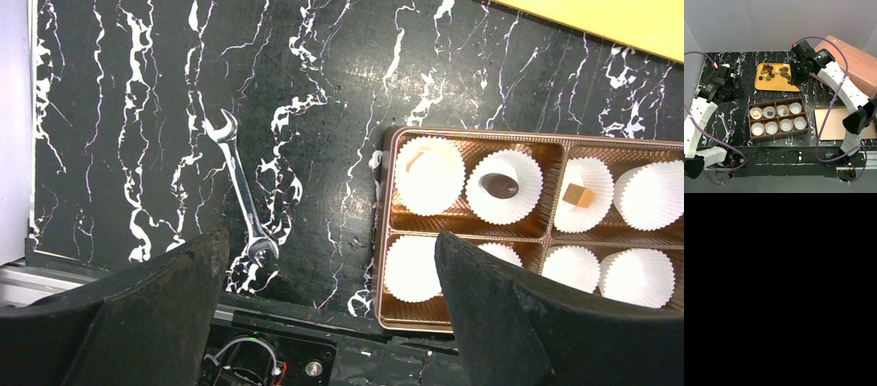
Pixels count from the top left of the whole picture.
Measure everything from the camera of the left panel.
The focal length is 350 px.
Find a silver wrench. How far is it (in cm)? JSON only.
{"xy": [243, 197], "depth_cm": 37.6}
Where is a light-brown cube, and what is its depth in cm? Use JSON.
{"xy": [578, 196], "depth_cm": 35.0}
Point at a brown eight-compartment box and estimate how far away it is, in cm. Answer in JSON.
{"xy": [472, 142], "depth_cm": 33.3}
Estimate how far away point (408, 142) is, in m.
0.328
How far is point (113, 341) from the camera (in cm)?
7.3
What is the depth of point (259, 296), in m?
0.406
